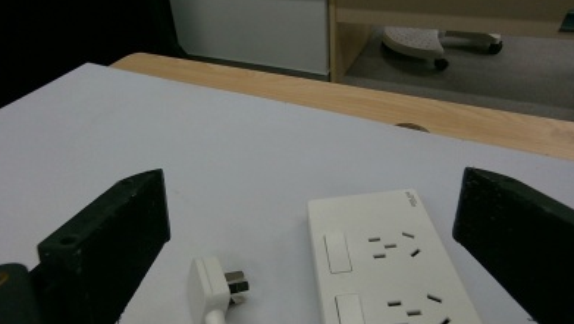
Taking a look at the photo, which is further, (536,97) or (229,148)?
(536,97)

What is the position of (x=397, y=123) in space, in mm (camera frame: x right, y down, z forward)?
(130, -45, 380)

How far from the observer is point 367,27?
184.8cm

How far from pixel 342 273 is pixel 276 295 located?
5.1cm

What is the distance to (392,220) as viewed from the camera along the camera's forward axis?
8.98 inches

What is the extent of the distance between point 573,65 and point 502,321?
1.944 meters

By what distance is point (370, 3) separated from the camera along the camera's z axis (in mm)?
1293

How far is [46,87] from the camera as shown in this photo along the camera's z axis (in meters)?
0.507

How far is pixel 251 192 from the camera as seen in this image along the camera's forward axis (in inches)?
11.57

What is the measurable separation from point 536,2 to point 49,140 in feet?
4.656

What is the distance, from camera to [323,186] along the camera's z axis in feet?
0.954

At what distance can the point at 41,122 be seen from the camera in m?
0.425

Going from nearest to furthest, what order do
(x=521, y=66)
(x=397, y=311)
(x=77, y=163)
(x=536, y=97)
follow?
1. (x=397, y=311)
2. (x=77, y=163)
3. (x=536, y=97)
4. (x=521, y=66)

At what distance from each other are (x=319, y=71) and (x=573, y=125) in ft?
4.161

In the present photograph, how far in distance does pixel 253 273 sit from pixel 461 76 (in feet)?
5.482

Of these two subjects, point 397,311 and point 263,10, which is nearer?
point 397,311

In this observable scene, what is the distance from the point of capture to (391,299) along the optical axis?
0.615 feet

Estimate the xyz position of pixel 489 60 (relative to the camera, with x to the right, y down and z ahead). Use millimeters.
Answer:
(1054, -528, 1659)

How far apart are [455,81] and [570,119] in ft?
1.529

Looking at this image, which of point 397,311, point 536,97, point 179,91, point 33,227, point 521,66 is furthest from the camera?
point 521,66

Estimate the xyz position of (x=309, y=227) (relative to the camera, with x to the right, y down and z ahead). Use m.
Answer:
(0.016, 0.049, 0.237)

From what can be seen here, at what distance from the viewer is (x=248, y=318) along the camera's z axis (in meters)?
0.211

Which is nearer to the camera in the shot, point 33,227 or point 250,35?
point 33,227
